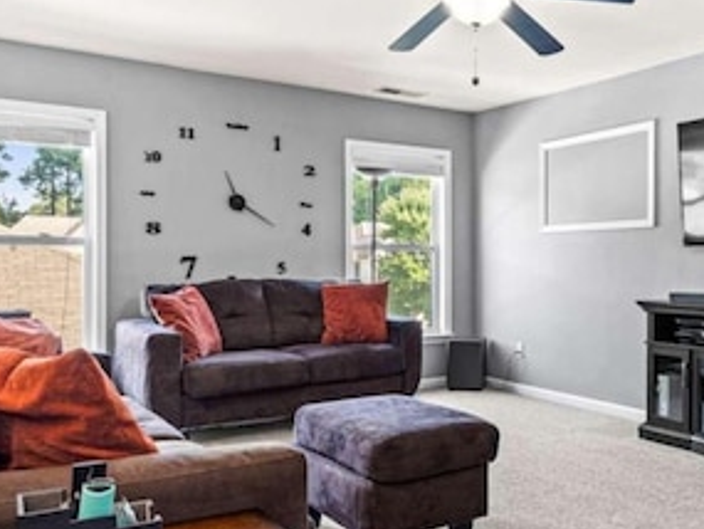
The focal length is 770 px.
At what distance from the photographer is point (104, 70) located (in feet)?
18.2

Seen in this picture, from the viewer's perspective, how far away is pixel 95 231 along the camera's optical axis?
5.53 meters

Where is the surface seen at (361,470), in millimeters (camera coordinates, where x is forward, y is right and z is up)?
(2746, 49, -729)

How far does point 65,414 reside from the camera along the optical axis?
1788mm

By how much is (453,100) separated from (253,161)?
173 centimetres

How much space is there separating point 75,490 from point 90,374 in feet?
1.45

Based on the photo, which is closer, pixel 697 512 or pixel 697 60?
pixel 697 512

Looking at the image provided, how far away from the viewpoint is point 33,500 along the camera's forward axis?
4.66 ft

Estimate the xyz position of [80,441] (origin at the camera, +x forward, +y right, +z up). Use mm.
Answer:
(1789, -562, -381)

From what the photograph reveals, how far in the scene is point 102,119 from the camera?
18.1 feet

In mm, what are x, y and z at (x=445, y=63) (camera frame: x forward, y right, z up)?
(5225, 658, 1357)

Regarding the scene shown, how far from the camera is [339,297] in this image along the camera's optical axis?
18.6ft

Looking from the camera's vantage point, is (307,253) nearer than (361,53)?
No

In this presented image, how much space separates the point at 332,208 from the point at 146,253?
143cm

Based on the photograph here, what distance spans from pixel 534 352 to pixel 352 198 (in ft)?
6.35

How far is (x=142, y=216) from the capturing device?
5642mm

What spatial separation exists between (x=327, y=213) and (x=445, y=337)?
150 centimetres

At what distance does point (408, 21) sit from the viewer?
444 centimetres

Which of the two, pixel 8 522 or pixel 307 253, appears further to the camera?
pixel 307 253

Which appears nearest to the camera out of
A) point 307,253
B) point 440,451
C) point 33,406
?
point 33,406

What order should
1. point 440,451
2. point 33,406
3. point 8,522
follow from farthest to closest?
point 440,451 → point 33,406 → point 8,522

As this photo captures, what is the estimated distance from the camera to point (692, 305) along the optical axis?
4.15 meters

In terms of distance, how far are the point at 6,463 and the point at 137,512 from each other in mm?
435
